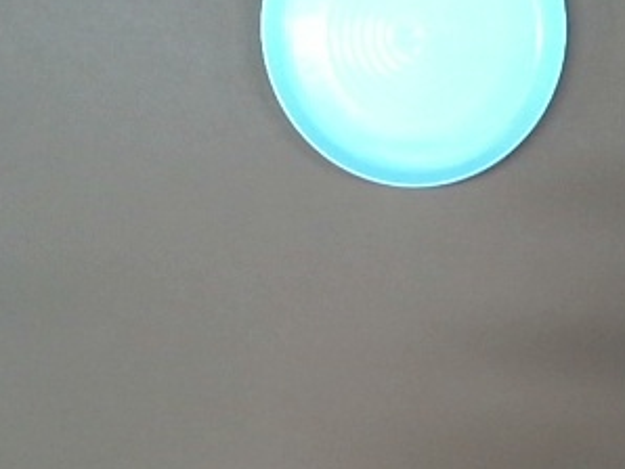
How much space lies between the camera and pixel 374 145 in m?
0.526

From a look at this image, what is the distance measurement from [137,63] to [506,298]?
0.281 metres

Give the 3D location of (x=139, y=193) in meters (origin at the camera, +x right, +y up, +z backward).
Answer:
(-0.111, 0.025, -0.568)

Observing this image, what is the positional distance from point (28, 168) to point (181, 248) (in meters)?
0.110

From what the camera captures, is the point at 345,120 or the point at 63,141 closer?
the point at 345,120

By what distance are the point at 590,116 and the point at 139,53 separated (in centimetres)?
28.8

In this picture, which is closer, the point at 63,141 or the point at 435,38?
the point at 435,38

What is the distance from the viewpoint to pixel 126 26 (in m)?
0.551

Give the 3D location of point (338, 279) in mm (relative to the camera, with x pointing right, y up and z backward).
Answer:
(18, -31, -553)

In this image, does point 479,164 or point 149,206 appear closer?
point 479,164

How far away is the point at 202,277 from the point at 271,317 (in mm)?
53

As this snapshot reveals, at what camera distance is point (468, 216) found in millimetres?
531

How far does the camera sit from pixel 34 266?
0.589m

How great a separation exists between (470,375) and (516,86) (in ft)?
0.642

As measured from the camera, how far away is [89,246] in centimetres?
57.9

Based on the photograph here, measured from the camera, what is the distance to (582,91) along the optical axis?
50.6cm

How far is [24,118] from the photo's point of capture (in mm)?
573

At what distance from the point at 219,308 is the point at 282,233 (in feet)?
0.227

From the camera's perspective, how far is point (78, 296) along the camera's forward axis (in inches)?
23.11

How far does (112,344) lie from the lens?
1.932 feet

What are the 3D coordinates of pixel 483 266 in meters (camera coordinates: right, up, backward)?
(0.114, -0.021, -0.534)
